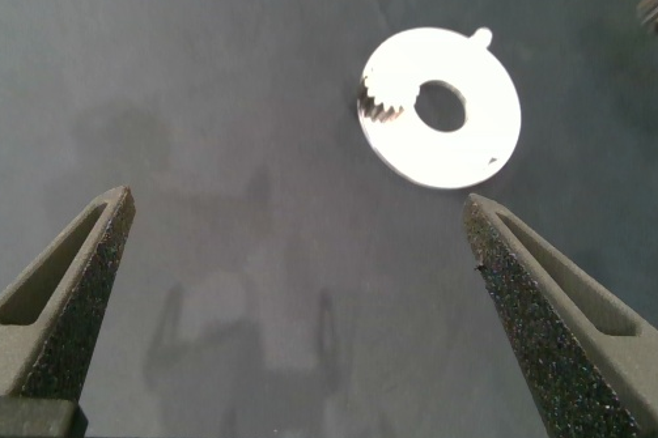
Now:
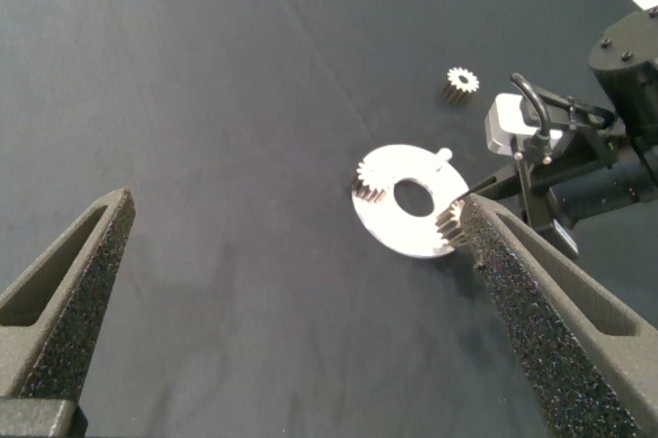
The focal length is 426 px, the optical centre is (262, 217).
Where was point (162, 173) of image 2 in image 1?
[106, 102]
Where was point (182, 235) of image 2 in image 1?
[139, 189]
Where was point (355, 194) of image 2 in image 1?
[363, 113]
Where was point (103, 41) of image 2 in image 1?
out of view
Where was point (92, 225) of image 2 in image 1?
on the gripper
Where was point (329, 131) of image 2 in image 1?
[329, 22]
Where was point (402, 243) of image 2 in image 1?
[425, 173]
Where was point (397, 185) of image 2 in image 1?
[418, 92]
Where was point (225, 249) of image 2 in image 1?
[197, 202]
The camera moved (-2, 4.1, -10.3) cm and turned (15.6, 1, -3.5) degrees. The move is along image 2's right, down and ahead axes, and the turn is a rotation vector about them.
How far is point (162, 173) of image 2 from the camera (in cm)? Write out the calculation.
In image 1: (106, 102)
Lens distortion: small
Corrected for the turn = (106, 102) rotated by (-15.6, -1, 3.5) degrees = (107, 211)
Parallax in x = 107 - 162 = -55 px
Pixels from centre = 107 - 262 = -155 px
Depth = (focal length * move right - pixels from centre * move ahead) / parallax = (426 * (-2) - (-155) * (-10.3)) / (-55) = (-852 - 1596.5) / (-55) = -2448.5 / (-55) = 44.5 cm
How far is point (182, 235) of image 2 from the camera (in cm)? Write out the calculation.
In image 1: (139, 189)
Lens distortion: small
Corrected for the turn = (139, 189) rotated by (-15.6, -1, 3.5) degrees = (127, 298)
Parallax in y = 298 - 235 = 63 px
Pixels from centre = 298 - 217 = 81 px
Depth = (focal length * move down - pixels from centre * move ahead) / parallax = (426 * 4.1 - 81 * (-10.3)) / 63 = (1746.6 - (-834.3)) / 63 = 2580.9 / 63 = 41.0 cm
